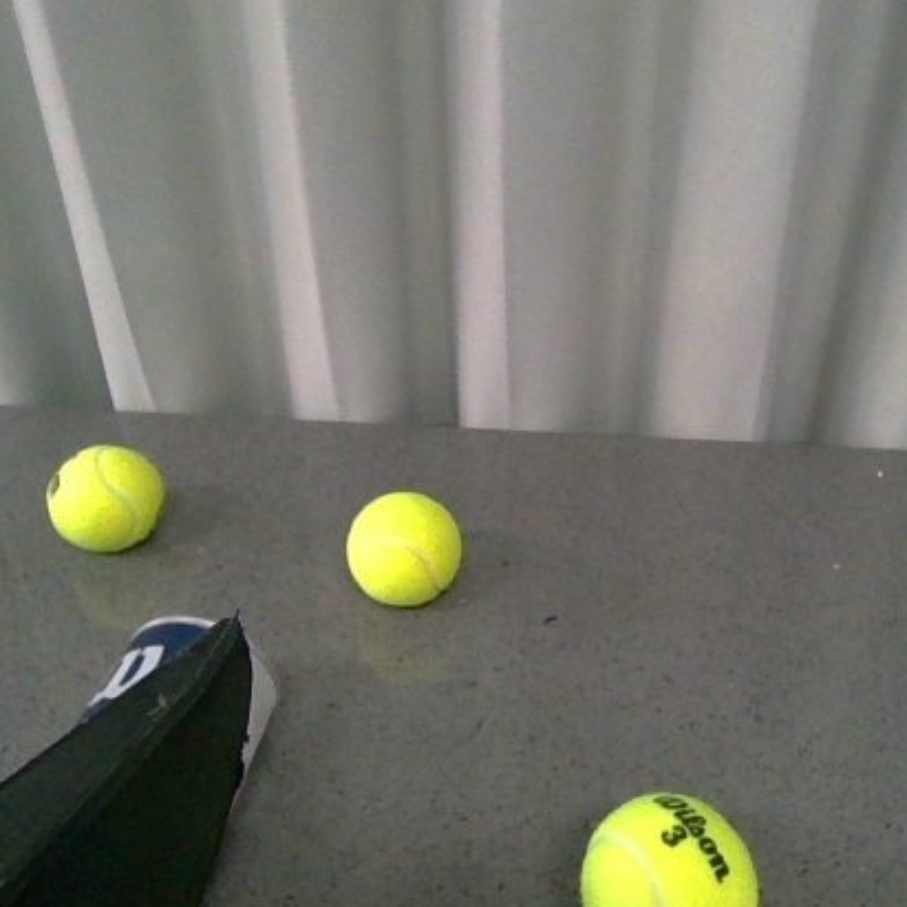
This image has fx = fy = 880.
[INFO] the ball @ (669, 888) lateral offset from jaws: 4 cm to the right
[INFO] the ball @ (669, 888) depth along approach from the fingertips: 12 cm
